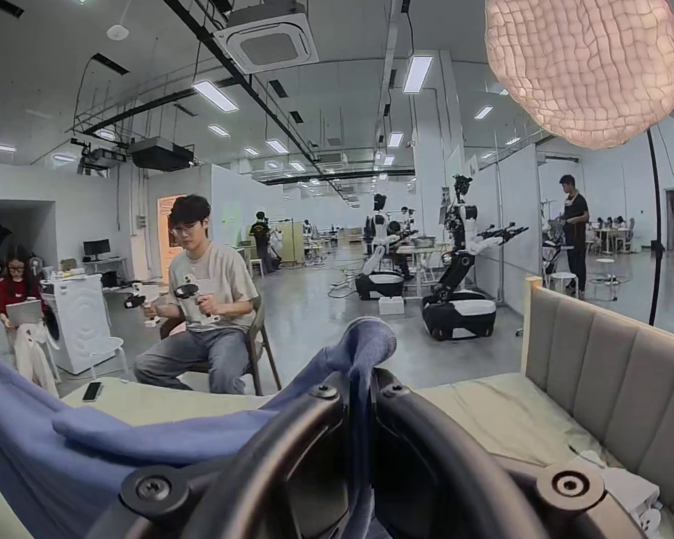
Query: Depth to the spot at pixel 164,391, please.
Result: I'd estimate 101.8 centimeters.
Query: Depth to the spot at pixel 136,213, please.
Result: I'd estimate 626.7 centimeters.
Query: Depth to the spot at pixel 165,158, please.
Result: I'd estimate 584.9 centimeters.
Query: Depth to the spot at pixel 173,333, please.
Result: I'd estimate 147.7 centimeters.
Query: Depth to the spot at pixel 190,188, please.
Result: I'd estimate 659.0 centimeters.
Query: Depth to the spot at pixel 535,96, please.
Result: I'd estimate 79.6 centimeters.
